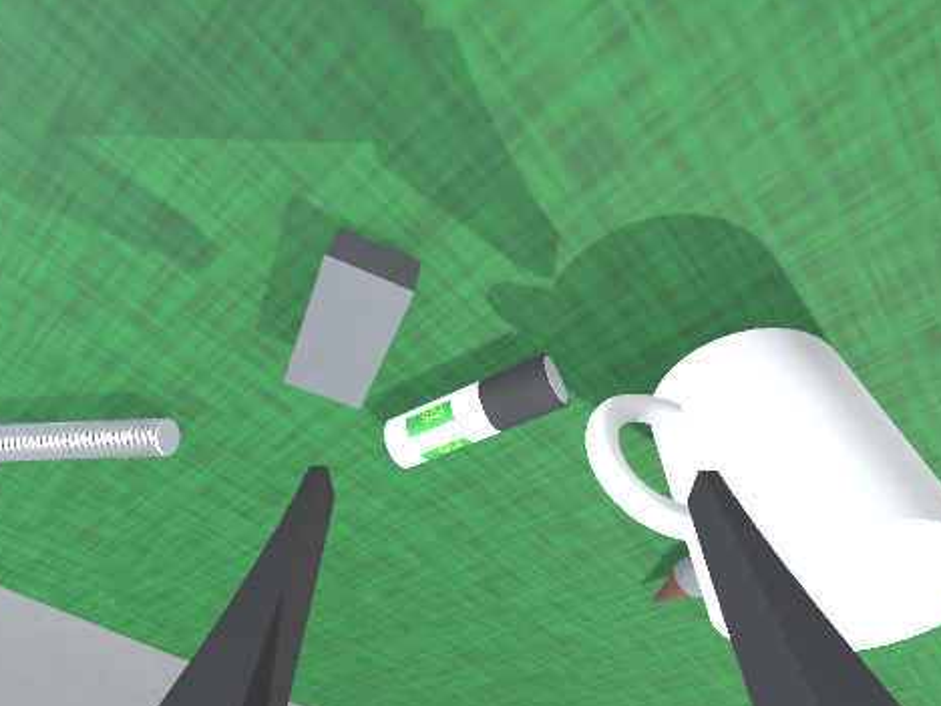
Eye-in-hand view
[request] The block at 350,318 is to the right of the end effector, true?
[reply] no
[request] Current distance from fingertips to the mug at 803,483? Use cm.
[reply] about 7.7 cm
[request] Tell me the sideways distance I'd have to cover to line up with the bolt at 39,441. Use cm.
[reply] 18.7 cm left
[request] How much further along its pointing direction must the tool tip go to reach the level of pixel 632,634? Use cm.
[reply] about 7.1 cm
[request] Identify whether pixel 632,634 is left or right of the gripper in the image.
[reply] right
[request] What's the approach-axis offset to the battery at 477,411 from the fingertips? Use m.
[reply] about 0.050 m
